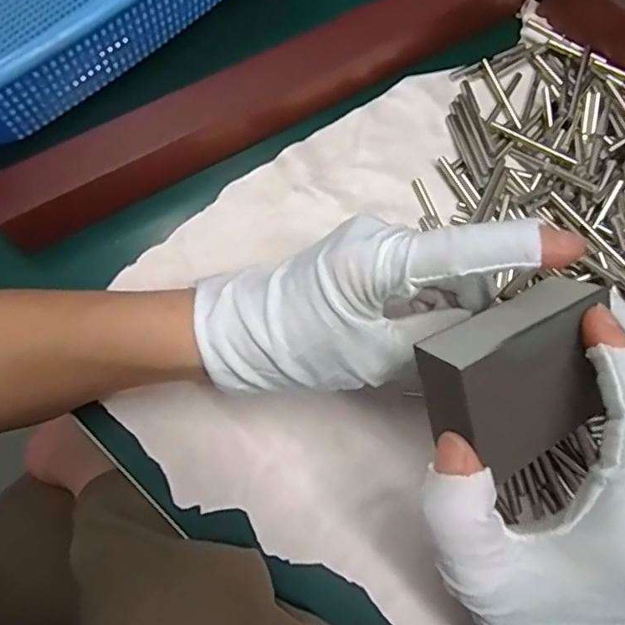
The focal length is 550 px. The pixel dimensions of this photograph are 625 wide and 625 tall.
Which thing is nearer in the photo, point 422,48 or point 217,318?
point 217,318

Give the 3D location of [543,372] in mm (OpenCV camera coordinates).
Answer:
(78, 19, 185)

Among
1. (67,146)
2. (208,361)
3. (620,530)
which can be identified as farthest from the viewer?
(67,146)

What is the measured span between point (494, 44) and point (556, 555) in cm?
29.3

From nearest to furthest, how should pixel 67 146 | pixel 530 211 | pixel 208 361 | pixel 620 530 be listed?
1. pixel 620 530
2. pixel 208 361
3. pixel 67 146
4. pixel 530 211

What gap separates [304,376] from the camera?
0.722 feet

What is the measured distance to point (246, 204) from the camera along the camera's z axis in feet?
0.988

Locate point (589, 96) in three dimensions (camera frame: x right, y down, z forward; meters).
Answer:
(0.162, -0.127, 0.303)

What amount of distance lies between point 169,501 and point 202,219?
142 mm

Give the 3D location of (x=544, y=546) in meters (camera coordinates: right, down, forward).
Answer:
(0.074, 0.073, 0.181)

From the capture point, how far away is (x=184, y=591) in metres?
0.251

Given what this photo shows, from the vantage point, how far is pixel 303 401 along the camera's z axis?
27.9 cm

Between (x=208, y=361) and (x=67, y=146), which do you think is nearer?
(x=208, y=361)

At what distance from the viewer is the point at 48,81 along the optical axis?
0.881ft

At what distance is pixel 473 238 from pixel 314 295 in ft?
0.202

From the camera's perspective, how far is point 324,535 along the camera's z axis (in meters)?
0.266

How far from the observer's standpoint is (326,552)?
10.38 inches

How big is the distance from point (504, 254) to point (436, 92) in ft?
0.605

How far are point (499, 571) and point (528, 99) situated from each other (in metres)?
0.265

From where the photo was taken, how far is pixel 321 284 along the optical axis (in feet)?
0.656

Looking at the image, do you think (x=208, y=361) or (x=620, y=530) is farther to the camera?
(x=208, y=361)

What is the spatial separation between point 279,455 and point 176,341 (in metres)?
0.083

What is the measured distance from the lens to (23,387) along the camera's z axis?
0.236m
